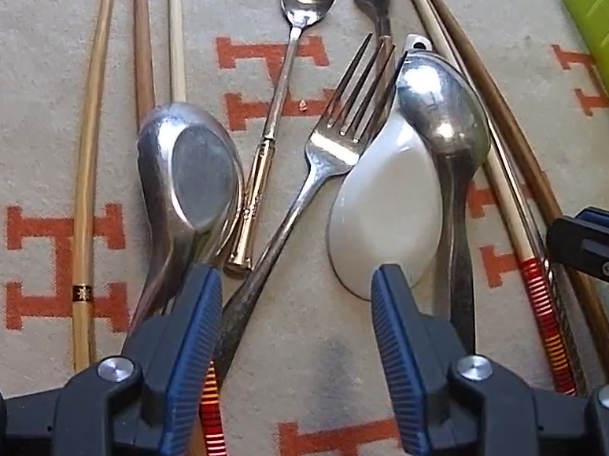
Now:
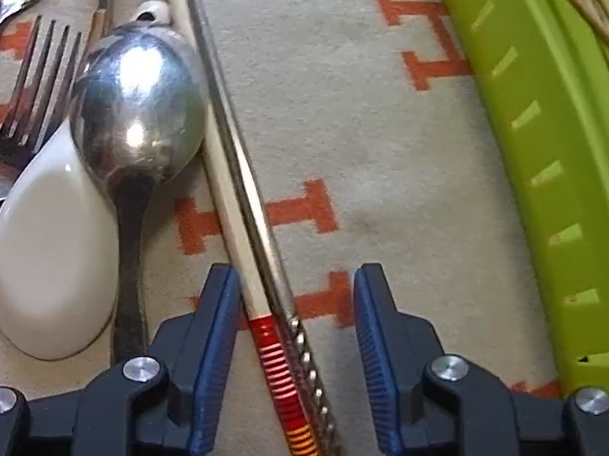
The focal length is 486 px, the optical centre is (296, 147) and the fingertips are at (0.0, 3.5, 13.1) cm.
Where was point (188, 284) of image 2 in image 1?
[478, 238]
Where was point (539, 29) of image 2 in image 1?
out of view
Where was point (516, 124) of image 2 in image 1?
out of view
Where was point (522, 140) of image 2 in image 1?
out of view
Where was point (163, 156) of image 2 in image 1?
[468, 144]
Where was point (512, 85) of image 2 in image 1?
out of view
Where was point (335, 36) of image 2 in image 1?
[535, 75]
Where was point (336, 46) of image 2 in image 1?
[537, 82]
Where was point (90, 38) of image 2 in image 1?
[384, 57]
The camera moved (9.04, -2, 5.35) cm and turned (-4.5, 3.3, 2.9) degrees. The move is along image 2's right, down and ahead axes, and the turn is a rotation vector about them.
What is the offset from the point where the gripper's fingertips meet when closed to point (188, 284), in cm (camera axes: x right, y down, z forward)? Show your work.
Same point in image 1: (478, 238)
Lens distortion: too large to triangulate
Depth ~ 12.7 cm
Right of the camera ~ -3.0 cm
Down from the camera ~ 3.7 cm
From the fingertips = (right, down, depth) - fingertips = (-3.0, 3.7, 12.7) - (0.0, 3.5, 13.1) = (-3.0, 0.2, -0.4) cm
If I closed now, would that point be between the fingertips? maybe
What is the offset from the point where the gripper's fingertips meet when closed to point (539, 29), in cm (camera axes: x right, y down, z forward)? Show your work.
Same point in image 1: out of view, so can't triangulate
Depth ~ 12.7 cm
Right of the camera ~ 7.1 cm
Down from the camera ~ -3.5 cm
From the fingertips = (right, down, depth) - fingertips = (7.1, -3.5, 12.7) - (0.0, 3.5, 13.1) = (7.1, -7.0, -0.4) cm
If I closed now, would that point be between the fingertips? no
